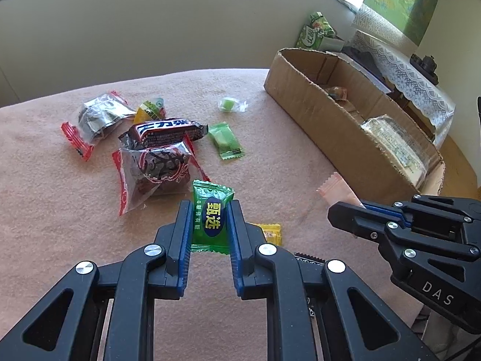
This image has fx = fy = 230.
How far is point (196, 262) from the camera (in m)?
0.144
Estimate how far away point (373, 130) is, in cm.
23.2
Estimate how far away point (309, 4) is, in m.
0.725
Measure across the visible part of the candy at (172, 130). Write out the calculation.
Real span ≈ 8.1 cm
Opposite edges: (120, 139), (207, 125)
Span in pixels = √((207 − 120)² + (139 − 125)²) = 88 px
